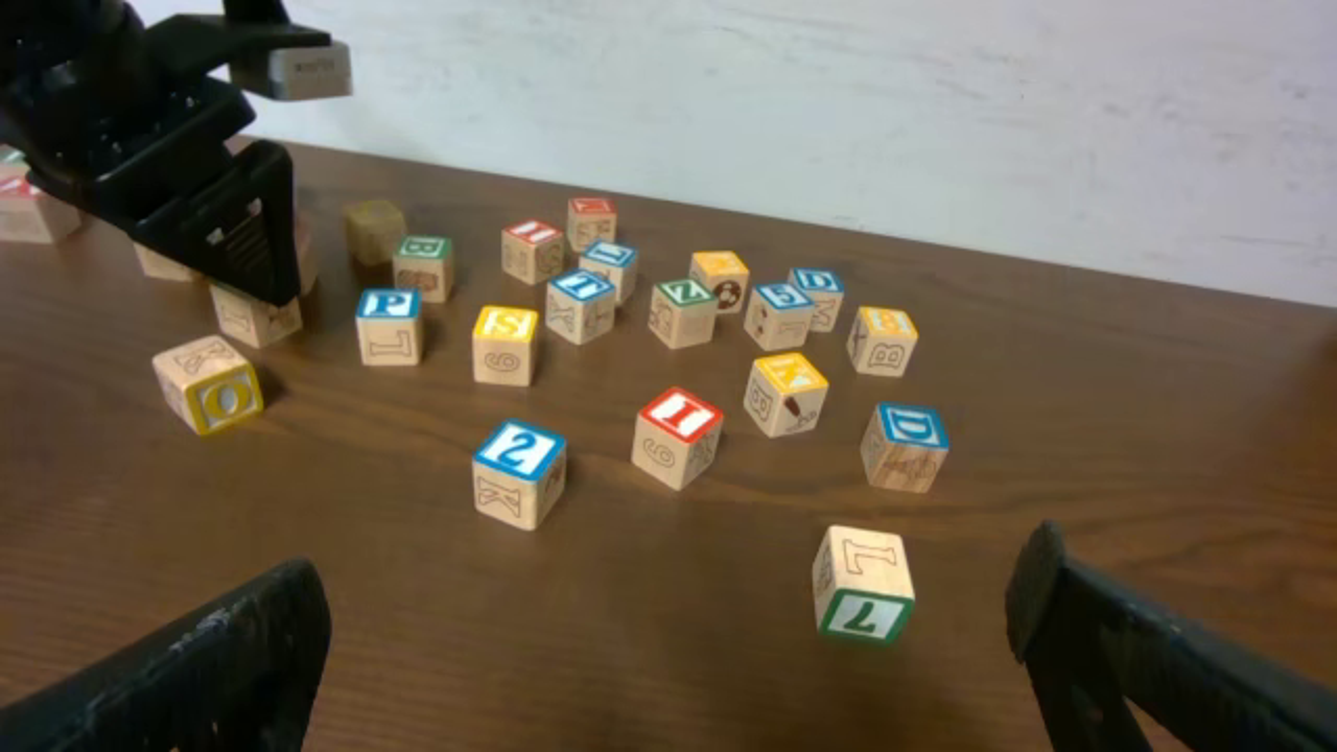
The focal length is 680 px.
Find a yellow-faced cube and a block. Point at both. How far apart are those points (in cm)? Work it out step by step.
Yellow-faced cube: pixel (508, 324), depth ≈ 35.4 cm
Block: pixel (679, 420), depth ≈ 31.2 cm
Difference in the image plane ≈ 10.0 cm
Depth difference = 35.4 - 31.2 = 4.2 cm
Total distance = sqrt(difference in the image plane^2 + depth difference^2) = sqrt(10.0^2 + 4.2^2) = 10.8 cm
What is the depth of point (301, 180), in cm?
53.8
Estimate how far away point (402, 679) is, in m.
0.230
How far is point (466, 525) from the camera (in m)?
0.286
